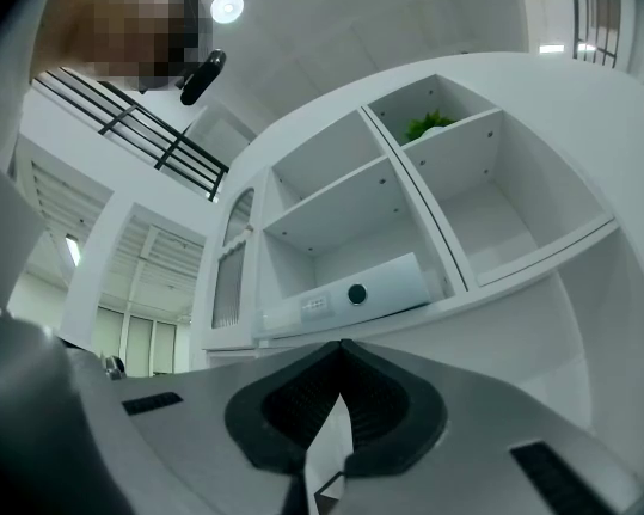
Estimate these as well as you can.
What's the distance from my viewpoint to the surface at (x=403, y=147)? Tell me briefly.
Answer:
Looks like 329 mm.
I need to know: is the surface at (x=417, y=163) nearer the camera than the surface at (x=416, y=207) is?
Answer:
no
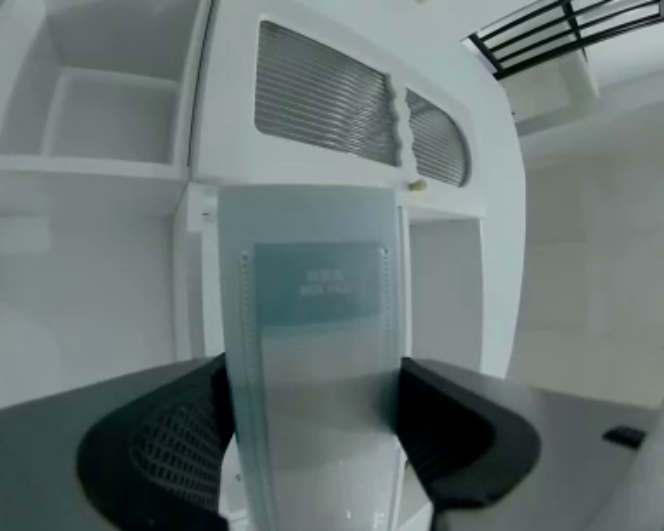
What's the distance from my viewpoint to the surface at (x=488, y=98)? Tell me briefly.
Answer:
Looks like 1514 mm.
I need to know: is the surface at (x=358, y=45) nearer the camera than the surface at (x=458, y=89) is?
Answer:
yes
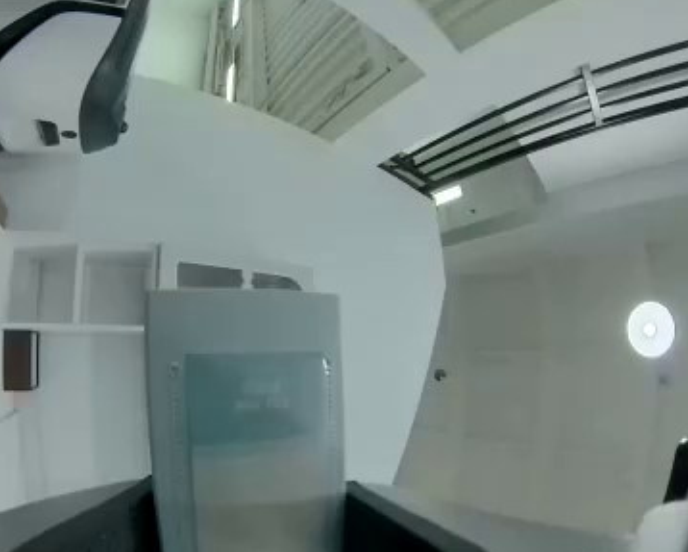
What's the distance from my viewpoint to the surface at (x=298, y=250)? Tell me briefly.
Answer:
Looks like 1605 mm.
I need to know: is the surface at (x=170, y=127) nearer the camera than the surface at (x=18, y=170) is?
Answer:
no
